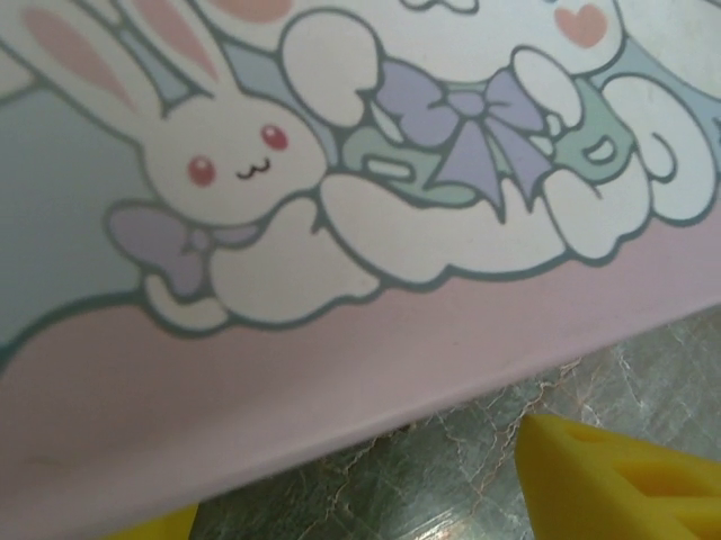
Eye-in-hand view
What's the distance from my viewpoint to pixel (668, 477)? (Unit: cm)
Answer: That's 7.0 cm.
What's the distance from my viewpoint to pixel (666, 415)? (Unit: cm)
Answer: That's 15.2 cm.
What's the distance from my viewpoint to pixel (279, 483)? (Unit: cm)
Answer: That's 10.0 cm.
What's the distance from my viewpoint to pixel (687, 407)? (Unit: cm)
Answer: That's 15.7 cm.
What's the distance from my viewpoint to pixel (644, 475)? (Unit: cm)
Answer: That's 7.1 cm.
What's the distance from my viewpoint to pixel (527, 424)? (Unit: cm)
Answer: That's 8.9 cm.
